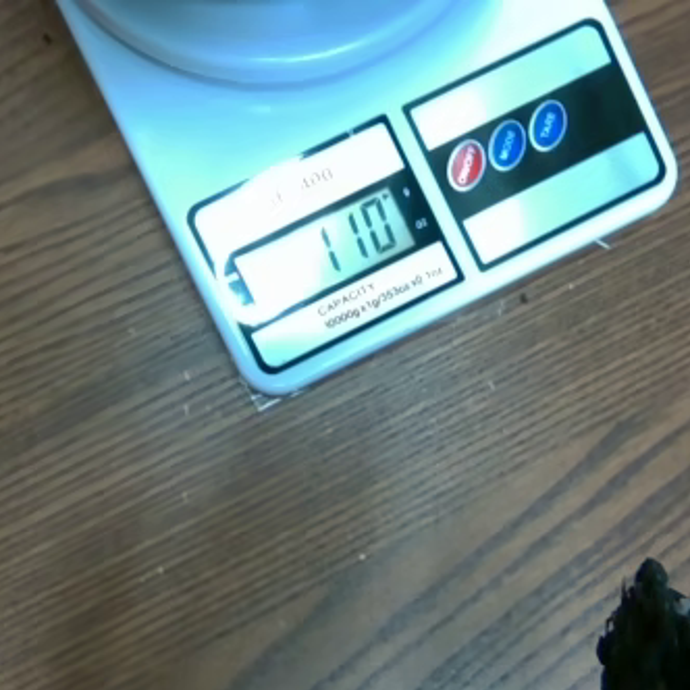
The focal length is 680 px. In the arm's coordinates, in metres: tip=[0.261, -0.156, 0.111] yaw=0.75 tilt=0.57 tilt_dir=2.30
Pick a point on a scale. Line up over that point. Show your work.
Scale: pixel (393, 148)
Going straight down, the gripper lands at: (297, 525)
Error right in the picture ≈ 0.028 m
Error up in the picture ≈ 0.115 m
Picture right, in the arm's axes = (cos(yaw), sin(yaw)) = (cos(0.75), sin(0.75)) = (0.732, 0.682)
Picture up, in the arm's axes = (-sin(yaw), cos(yaw)) = (-0.682, 0.732)
Move = error right × picture right + error up × picture up = 0.028 × (0.732, 0.682) + 0.115 × (-0.682, 0.732) = (-0.058, 0.103) m
Target = tip + move = (0.261, -0.156) + (-0.058, 0.103) = (0.203, -0.053) m
Length of the move = √((-0.058)² + 0.103²) = 0.118 m
Lined up already (within 0.02 m)? 0.118 ≥ 0.02, so no
